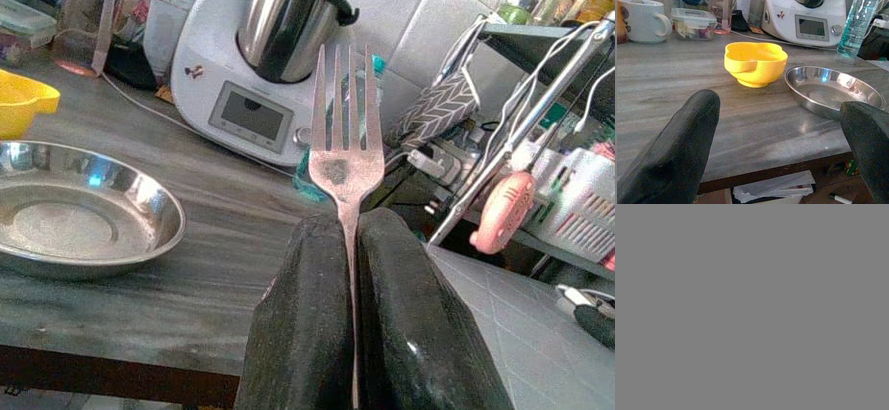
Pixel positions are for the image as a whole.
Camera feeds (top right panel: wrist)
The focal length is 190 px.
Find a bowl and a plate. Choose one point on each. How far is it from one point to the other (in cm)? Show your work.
Bowl: pixel (754, 63), depth ~ 27.7 cm
Plate: pixel (833, 90), depth ~ 34.9 cm
Gap across the image ~ 14.5 cm
Depth gap = 34.9 - 27.7 = 7.2 cm
Total distance = sqrt(gap across the image**2 + depth gap**2) = sqrt(14.5**2 + 7.2**2) = 16.2 cm
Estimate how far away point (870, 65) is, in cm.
58.8
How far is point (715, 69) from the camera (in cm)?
37.0
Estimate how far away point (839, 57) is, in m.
0.609
